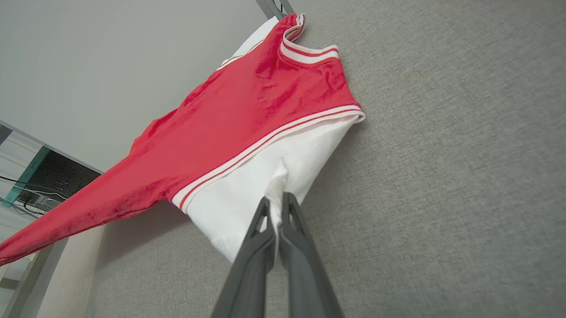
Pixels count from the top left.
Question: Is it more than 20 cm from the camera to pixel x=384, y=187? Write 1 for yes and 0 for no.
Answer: 0

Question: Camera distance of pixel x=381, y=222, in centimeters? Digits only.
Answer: 13.8

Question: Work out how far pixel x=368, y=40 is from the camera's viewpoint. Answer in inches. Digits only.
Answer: 9.0

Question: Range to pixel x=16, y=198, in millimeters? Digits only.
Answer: 1252

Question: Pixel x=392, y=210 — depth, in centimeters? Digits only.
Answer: 13.8

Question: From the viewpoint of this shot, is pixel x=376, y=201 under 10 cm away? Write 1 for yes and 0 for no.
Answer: 0

